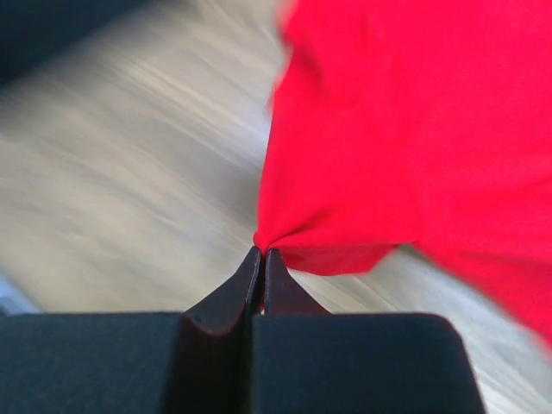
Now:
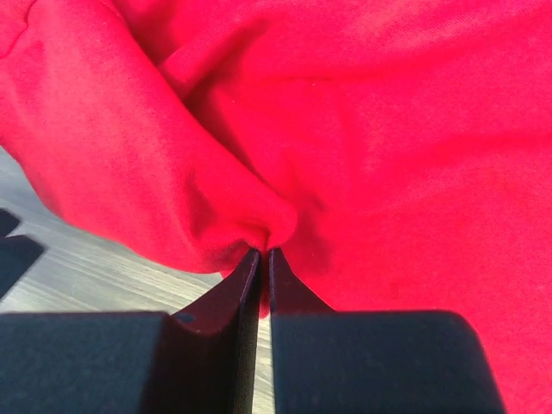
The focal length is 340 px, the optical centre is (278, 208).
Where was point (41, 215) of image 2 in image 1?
[251, 220]
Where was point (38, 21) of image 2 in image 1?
[342, 121]
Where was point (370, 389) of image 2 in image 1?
on the gripper
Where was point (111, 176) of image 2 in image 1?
[369, 210]
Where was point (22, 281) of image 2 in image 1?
[204, 262]
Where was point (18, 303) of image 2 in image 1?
[190, 277]
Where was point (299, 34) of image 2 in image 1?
[483, 174]
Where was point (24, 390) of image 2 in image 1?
on the gripper
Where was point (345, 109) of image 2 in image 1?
[490, 216]
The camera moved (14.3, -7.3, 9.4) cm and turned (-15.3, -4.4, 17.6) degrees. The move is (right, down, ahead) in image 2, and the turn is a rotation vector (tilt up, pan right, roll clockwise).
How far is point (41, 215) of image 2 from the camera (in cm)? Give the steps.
In image 1: (251, 220)
Lens distortion: small
Without the rotation = (251, 220) rotated by (15.3, 4.4, -17.6) degrees = (267, 133)
Shift in x = 267 - 41 = 226 px
Pixels from centre = 267 - 278 = -11 px
Depth = (focal length × move right - pixels from centre × move ahead) / shift = (340 × 14.3 - (-11) × 9.4) / 226 = (4862 - (-103.4)) / 226 = 4965.4 / 226 = 22.0 cm
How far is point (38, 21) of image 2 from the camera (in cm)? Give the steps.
In image 1: (342, 121)
Lens distortion: small
Without the rotation = (342, 121) rotated by (15.3, 4.4, -17.6) degrees = (330, -9)
Shift in x = 330 - 38 = 292 px
Pixels from centre = 330 - 278 = 52 px
Depth = (focal length × move right - pixels from centre × move ahead) / shift = (340 × 14.3 - 52 × 9.4) / 292 = (4862 - 488.8) / 292 = 4373.2 / 292 = 15.0 cm
